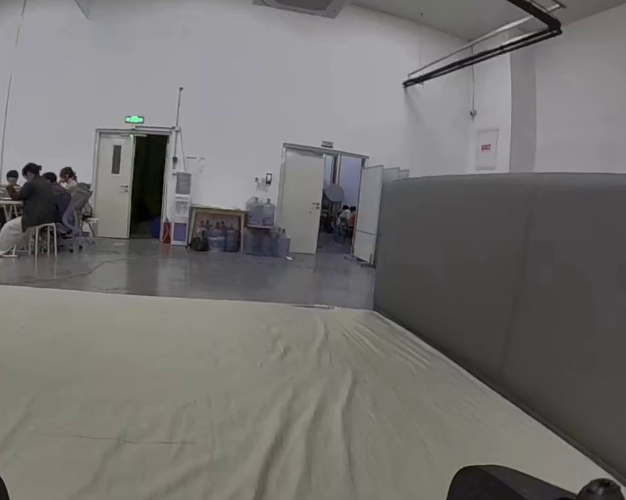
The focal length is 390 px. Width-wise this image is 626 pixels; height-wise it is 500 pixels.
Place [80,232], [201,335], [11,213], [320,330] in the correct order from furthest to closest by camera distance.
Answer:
[80,232], [11,213], [320,330], [201,335]

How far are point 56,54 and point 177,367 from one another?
7.994 metres

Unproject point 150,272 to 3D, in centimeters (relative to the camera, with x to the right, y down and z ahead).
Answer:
(-192.0, 24.9, 430.6)

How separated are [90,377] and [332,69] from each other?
797.4 cm

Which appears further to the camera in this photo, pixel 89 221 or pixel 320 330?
pixel 89 221

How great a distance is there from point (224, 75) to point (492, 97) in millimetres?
5645

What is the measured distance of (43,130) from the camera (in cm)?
596.4

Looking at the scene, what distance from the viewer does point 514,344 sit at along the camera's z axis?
801mm

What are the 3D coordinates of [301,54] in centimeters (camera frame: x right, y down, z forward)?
(-7.8, -394.4, 726.9)

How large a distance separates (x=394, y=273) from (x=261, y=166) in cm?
630.8

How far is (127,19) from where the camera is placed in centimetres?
617.1

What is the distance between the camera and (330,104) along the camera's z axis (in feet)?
24.843

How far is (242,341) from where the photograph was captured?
96.3 centimetres

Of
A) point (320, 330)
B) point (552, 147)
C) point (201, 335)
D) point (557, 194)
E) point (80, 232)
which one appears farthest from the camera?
point (552, 147)

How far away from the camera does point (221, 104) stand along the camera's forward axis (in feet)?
22.847

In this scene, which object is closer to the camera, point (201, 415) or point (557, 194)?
point (201, 415)

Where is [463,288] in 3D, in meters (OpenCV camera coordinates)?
(0.408, 0.095, 1.006)

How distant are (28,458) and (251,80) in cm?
764.1

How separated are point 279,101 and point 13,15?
5.906 m

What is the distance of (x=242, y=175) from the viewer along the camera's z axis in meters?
7.238

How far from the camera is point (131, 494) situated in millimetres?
358

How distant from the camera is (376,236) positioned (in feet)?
23.017
